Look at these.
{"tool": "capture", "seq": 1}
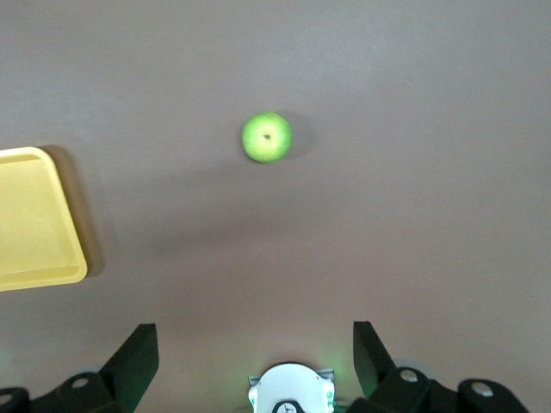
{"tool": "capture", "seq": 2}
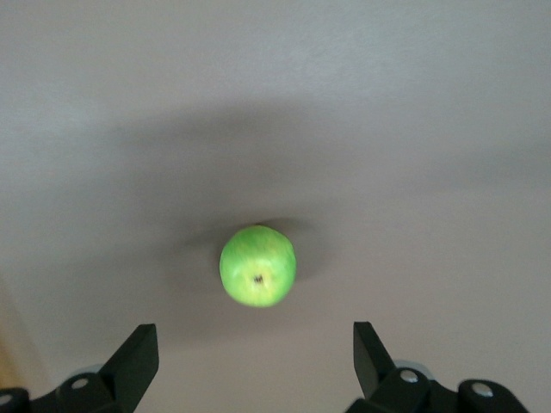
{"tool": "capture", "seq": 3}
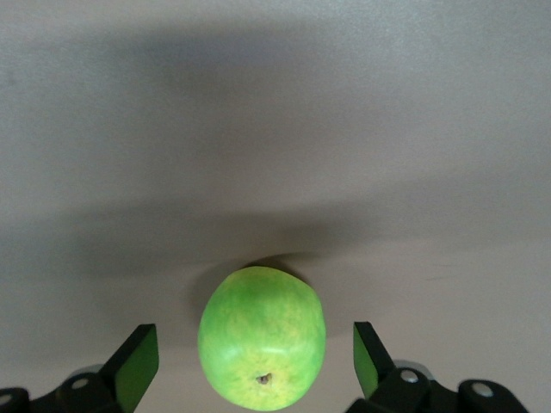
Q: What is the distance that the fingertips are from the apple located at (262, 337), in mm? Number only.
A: 14
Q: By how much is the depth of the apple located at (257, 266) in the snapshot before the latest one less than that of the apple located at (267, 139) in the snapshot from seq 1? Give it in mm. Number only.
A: 195
